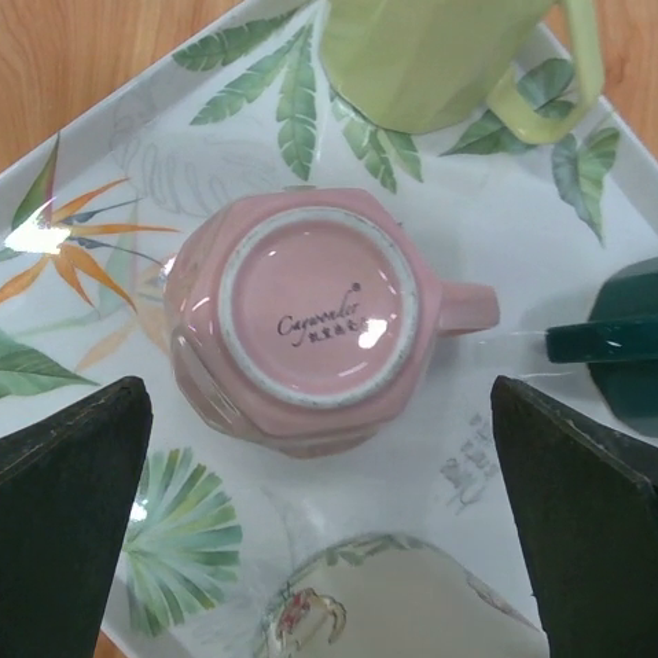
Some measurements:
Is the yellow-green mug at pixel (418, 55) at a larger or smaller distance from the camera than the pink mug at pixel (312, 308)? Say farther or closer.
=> farther
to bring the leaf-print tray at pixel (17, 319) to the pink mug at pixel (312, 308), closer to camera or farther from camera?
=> closer
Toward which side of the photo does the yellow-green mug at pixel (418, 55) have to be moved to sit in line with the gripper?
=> left
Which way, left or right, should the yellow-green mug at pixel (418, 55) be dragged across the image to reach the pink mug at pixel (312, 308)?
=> left
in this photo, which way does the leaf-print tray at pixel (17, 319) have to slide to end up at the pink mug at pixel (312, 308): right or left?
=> right
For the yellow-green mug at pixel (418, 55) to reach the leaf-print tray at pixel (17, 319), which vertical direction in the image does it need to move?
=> down
